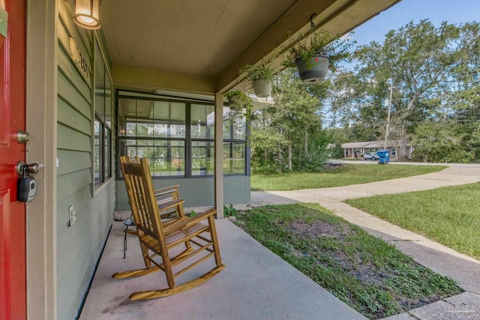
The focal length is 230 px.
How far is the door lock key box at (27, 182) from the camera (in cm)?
86.7
